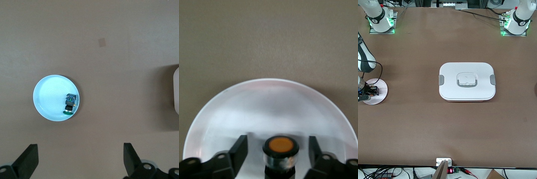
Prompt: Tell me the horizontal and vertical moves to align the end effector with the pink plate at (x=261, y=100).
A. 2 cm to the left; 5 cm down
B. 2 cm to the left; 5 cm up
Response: B

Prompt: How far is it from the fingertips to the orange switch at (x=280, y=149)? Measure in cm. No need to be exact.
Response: 2 cm.

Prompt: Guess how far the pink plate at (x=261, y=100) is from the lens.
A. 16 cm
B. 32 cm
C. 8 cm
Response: A

